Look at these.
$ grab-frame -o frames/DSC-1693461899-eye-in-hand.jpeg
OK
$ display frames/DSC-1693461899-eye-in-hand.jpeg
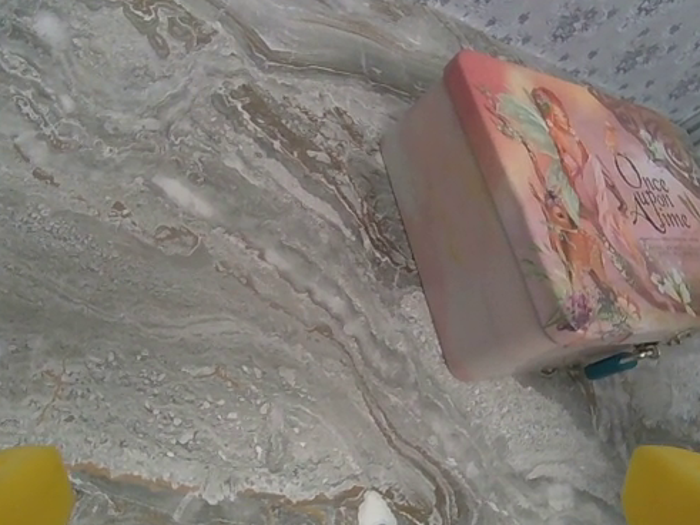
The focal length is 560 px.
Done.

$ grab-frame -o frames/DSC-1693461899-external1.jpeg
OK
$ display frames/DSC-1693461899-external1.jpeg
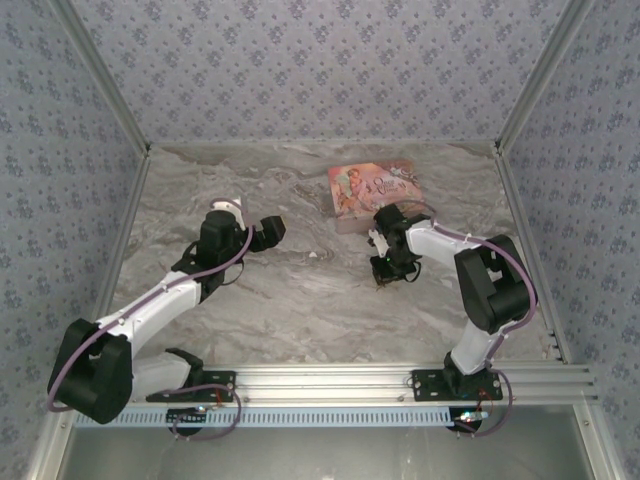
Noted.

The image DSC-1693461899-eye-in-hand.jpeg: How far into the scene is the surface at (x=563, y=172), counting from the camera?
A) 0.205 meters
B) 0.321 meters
B)
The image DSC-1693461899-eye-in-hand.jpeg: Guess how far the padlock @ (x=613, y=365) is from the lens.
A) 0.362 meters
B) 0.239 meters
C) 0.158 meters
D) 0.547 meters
A)
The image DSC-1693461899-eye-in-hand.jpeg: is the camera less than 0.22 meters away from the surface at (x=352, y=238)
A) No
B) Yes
A)
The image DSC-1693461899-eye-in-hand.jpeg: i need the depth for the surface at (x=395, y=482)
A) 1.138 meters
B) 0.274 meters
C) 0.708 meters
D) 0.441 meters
B)
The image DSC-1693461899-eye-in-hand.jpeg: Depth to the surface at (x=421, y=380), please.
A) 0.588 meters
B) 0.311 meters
B)
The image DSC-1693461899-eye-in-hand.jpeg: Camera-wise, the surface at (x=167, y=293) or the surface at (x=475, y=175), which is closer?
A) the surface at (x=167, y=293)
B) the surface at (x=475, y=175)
A)
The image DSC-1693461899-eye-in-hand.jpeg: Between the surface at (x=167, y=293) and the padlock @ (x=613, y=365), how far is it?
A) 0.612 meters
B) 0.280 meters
B)
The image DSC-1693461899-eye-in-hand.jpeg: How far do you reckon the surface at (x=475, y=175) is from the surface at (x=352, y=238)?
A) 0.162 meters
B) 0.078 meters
B)
